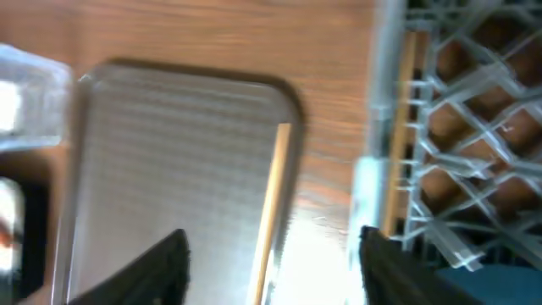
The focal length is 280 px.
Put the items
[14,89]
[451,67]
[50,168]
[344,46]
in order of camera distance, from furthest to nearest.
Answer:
[50,168] → [14,89] → [344,46] → [451,67]

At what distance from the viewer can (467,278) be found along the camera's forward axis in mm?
176

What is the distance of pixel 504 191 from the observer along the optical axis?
221 millimetres

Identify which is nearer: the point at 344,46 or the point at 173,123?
the point at 344,46

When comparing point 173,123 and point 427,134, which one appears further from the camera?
point 173,123

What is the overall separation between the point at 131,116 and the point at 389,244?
0.346 m

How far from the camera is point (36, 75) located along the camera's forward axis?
339 millimetres

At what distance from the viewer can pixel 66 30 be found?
38.1 centimetres

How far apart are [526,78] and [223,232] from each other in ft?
1.009

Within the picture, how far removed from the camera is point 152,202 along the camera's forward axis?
0.340m

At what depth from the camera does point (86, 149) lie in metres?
0.373

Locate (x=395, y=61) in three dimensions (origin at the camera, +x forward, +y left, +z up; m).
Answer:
(0.164, -0.076, 0.054)

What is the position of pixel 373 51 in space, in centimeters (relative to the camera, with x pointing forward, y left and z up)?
(25.4, -9.8, 9.3)

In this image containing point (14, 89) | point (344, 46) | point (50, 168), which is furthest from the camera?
point (50, 168)

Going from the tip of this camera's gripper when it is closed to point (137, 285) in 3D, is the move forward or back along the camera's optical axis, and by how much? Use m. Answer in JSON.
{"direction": "back", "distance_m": 0.034}

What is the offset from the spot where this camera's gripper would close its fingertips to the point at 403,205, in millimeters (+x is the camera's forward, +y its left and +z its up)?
(143, -118, -12)

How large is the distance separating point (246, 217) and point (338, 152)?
120mm

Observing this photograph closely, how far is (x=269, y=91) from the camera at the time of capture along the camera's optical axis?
0.934 ft

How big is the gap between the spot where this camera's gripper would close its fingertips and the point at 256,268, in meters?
0.224

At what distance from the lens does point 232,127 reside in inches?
11.87

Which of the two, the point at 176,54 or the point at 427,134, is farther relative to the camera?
the point at 176,54

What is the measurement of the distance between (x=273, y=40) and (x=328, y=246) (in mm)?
218

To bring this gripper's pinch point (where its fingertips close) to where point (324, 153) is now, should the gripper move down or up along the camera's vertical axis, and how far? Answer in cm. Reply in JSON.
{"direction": "up", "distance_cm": 3.2}

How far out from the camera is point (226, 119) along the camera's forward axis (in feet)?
0.996

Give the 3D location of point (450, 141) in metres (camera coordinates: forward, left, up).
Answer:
(0.233, -0.155, 0.008)

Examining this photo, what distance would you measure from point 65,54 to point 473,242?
525 millimetres

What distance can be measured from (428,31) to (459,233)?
16.8cm
